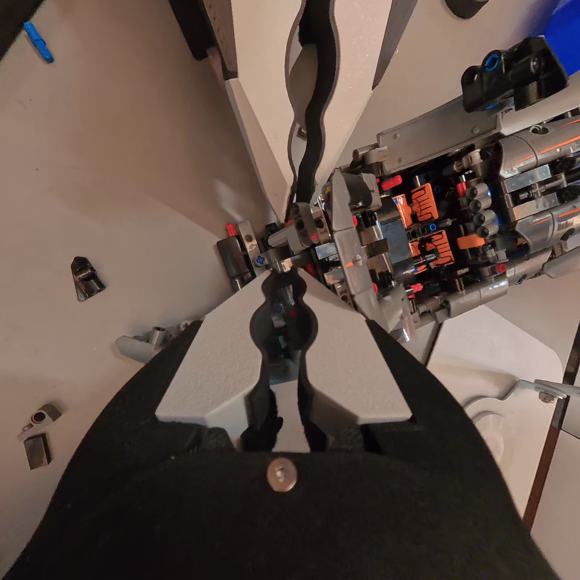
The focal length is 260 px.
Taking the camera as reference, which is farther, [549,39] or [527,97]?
[549,39]

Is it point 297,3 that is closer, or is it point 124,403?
point 124,403

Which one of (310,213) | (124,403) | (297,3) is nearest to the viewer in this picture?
(124,403)

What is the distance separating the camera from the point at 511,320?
0.250m

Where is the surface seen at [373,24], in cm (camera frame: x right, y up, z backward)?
(3.2, 10.2, -10.3)

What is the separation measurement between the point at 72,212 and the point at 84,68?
0.264 ft

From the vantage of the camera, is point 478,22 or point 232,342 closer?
point 232,342

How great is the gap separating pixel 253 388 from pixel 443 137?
0.546ft

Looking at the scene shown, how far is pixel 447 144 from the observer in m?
0.148

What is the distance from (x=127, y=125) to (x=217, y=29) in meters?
0.097

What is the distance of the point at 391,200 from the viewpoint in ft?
0.502

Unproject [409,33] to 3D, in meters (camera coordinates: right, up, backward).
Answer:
(0.097, 0.208, -0.217)

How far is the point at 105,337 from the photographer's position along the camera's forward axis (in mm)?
146

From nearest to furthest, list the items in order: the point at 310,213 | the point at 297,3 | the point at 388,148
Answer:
1. the point at 297,3
2. the point at 310,213
3. the point at 388,148

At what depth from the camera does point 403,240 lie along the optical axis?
6.10 inches

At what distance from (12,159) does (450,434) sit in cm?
22.1

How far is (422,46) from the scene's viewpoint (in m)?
0.221

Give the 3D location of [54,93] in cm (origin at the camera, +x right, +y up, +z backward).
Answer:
(-12.8, 10.6, -14.0)

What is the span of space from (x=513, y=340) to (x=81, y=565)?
31.9 cm

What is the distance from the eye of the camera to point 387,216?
0.493ft

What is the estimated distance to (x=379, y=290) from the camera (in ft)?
0.475

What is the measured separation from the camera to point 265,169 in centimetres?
12.0

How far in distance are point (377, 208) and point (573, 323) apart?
0.304 metres
